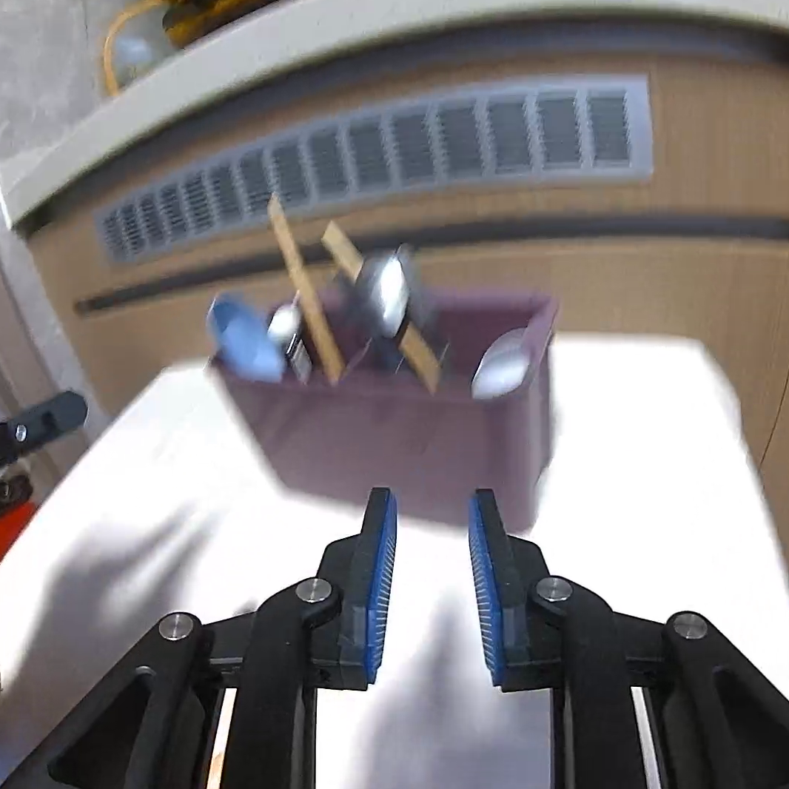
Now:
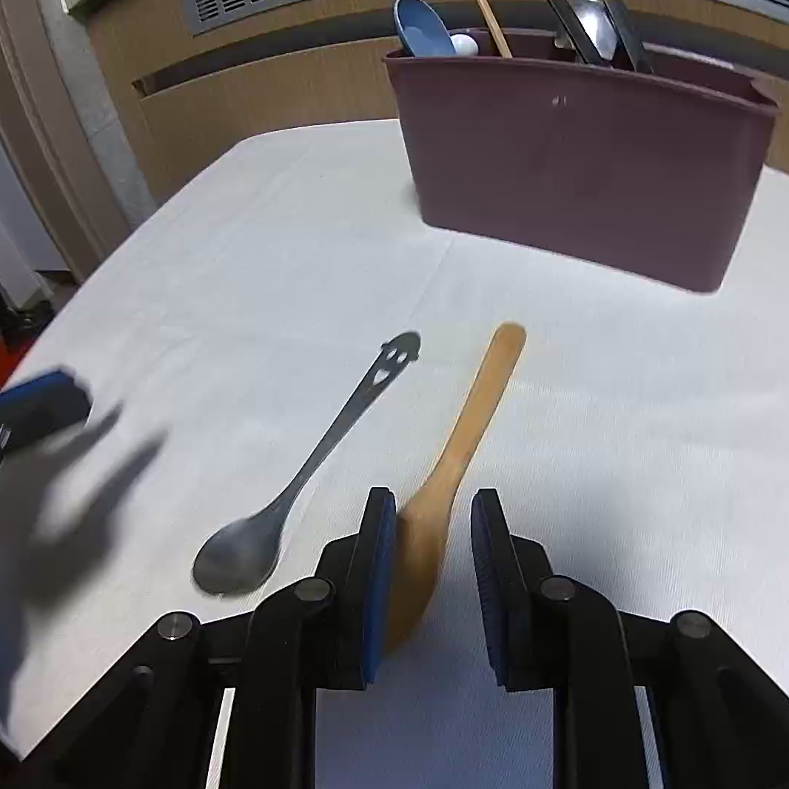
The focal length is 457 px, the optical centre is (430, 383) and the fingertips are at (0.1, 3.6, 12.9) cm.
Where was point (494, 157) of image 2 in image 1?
[308, 450]
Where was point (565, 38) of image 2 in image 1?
[360, 315]
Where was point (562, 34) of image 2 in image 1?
[358, 311]
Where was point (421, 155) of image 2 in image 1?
[261, 440]
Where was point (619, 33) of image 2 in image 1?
[408, 297]
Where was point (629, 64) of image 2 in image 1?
[415, 331]
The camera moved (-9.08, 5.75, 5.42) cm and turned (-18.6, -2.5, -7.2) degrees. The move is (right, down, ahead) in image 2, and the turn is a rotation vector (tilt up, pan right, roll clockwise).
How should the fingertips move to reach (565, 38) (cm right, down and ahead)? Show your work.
Match in image 1: (360, 315)
Lens distortion: too large to triangulate
Depth by eye ≈ 18.4 cm
Right of the camera ≈ 7.2 cm
Down from the camera ≈ -18.5 cm
Offset = (right, down, depth) − fingertips = (7.2, -18.5, 18.4) − (0.1, 3.6, 12.9) = (7.1, -22.1, 5.5) cm
Between the fingers? no
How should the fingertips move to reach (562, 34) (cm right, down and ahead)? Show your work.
Match in image 1: (358, 311)
Lens distortion: too large to triangulate
Depth by eye ≈ 18.4 cm
Right of the camera ≈ 7.1 cm
Down from the camera ≈ -18.8 cm
Offset = (right, down, depth) − fingertips = (7.1, -18.8, 18.4) − (0.1, 3.6, 12.9) = (7.0, -22.4, 5.5) cm
Between the fingers? no
